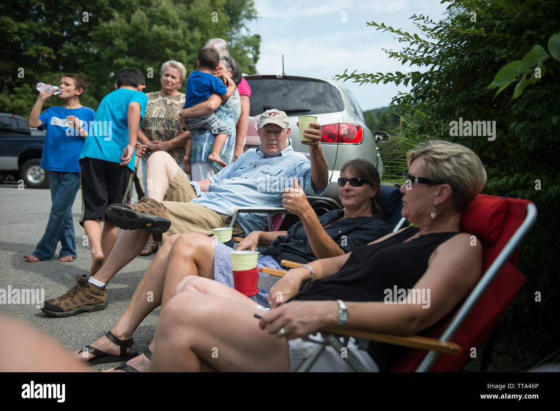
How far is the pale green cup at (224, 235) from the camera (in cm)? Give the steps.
Opposite edges: (213, 234), (232, 234)
Actual size ≈ 12.2 cm
Size in the image = 232 - 213 = 19 px
Focal length ≈ 450 px
Depth = focal length · actual size / size in the image = 450 · 12.2 / 19 = 288.9 cm
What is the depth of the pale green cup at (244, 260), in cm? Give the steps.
Opposite edges: (231, 260), (257, 260)
Actual size ≈ 13.1 cm
Size in the image = 257 - 231 = 26 px
Depth = focal length · actual size / size in the image = 450 · 13.1 / 26 = 226.7 cm
